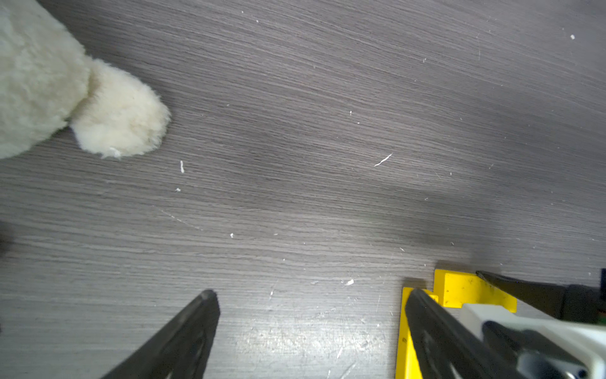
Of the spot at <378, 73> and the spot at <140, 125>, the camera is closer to the spot at <140, 125>.
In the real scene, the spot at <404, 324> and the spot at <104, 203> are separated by 27.4 cm, point to point.
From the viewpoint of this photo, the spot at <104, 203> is 16.2 cm away.
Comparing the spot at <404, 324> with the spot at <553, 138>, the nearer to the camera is the spot at <404, 324>.
